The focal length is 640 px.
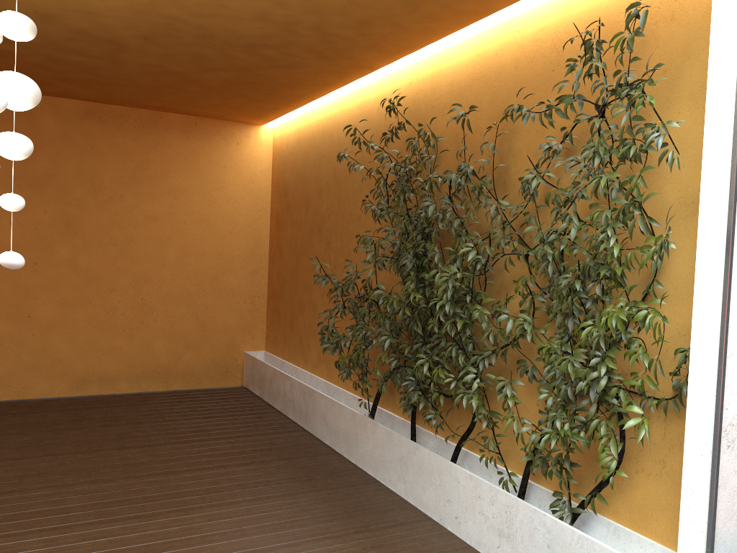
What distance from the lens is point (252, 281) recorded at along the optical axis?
289 inches

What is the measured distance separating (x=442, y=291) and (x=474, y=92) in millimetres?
1329

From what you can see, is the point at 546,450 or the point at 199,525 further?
the point at 199,525

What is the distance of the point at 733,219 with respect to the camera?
224 centimetres

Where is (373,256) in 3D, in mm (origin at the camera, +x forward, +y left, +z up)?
(4021, -29, 125)

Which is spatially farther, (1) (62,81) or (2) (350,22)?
(1) (62,81)

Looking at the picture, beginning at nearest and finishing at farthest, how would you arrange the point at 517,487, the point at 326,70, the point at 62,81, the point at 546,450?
the point at 546,450
the point at 517,487
the point at 326,70
the point at 62,81

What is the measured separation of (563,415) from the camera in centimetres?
276

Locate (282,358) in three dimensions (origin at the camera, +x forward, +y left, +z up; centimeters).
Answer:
(695, 94, -90)

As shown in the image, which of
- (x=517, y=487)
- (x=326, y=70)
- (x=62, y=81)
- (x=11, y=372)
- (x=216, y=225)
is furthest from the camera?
(x=216, y=225)

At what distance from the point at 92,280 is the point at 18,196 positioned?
4.75 m

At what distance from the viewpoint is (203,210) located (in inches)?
277

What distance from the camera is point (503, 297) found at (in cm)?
372

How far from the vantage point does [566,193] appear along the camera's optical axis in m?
2.94

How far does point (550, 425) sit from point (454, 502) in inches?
31.8

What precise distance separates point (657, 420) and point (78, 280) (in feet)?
18.5

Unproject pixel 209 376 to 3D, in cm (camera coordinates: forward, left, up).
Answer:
(718, 179, -112)

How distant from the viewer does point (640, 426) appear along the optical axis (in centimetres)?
229

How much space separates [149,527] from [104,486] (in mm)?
749

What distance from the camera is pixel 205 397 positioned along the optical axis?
21.9ft

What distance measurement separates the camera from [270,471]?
455 cm

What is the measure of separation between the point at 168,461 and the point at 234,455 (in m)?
0.49

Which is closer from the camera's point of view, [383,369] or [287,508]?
[287,508]
